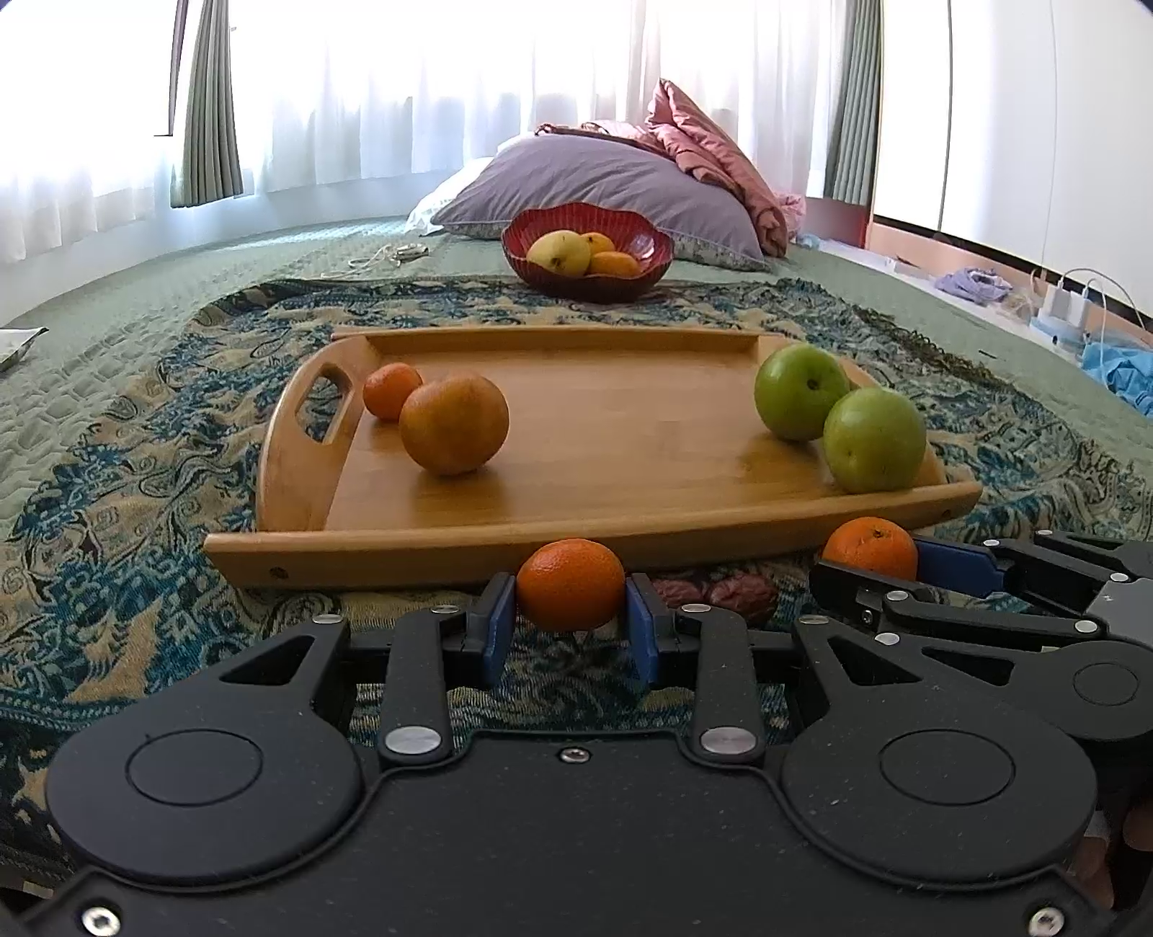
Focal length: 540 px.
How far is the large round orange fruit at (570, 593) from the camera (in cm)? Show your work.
Real size ≈ 2.6 cm
Edges: (570, 539), (570, 631)
Size in the image = 631 - 539 = 92 px
Depth = focal length * real size / size in the image = 540 * 2.6 / 92 = 15.3 cm
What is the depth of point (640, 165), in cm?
100.2
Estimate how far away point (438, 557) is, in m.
0.187
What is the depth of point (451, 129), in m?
1.444
